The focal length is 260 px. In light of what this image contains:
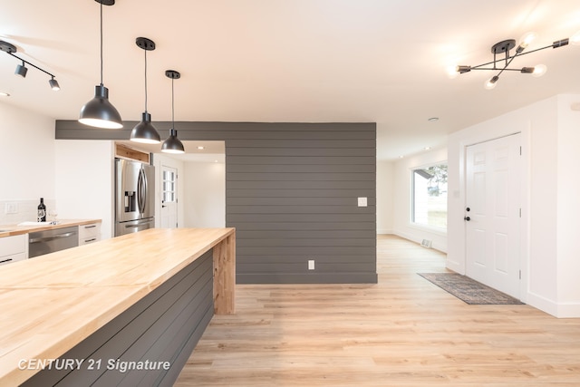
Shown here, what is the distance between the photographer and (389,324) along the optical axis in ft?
8.80

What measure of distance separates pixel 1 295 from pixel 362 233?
12.1 feet

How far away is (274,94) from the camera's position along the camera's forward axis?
2.83 m

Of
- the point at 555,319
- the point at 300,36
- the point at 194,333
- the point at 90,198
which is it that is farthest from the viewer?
the point at 90,198

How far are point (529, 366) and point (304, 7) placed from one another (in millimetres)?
3078

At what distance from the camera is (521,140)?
10.6ft

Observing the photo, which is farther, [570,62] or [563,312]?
[563,312]

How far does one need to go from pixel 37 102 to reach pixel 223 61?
8.70ft

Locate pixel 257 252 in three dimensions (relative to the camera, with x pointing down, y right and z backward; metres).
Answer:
(0.89, -0.49, -3.91)

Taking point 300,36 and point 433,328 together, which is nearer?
point 300,36

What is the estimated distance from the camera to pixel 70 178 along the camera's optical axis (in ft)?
12.2

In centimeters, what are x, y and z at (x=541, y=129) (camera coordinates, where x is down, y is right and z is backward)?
(-74, 291, -299)

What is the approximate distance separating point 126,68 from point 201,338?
8.25 feet

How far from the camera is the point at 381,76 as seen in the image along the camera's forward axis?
2402 mm

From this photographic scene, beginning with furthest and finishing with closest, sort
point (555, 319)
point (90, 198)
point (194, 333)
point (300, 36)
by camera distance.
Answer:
point (90, 198)
point (555, 319)
point (194, 333)
point (300, 36)

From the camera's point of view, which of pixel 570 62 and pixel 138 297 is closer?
pixel 138 297

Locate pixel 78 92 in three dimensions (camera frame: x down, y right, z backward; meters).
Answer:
(-1.09, -2.29, -2.80)

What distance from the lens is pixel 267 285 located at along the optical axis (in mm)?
3859

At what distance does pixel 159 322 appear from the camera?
1.63 metres

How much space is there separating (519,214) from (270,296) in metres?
3.34

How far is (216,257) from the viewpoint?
2.91 metres

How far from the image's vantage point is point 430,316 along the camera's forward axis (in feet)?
9.29

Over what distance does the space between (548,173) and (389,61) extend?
240 centimetres
